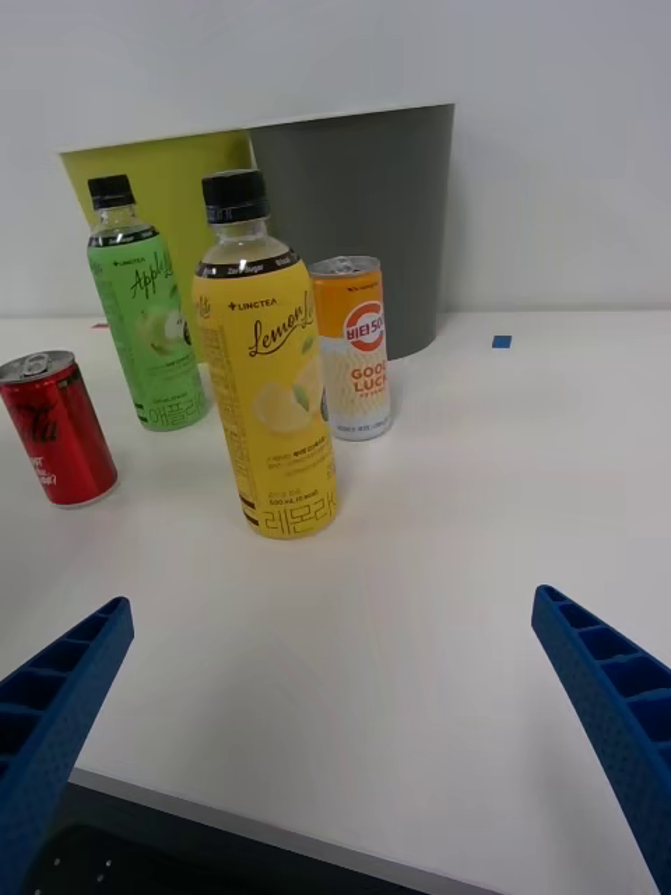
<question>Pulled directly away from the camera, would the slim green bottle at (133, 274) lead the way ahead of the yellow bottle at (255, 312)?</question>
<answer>Yes.</answer>
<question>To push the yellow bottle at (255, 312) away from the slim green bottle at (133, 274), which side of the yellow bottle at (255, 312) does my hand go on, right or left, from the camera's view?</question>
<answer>Left.</answer>
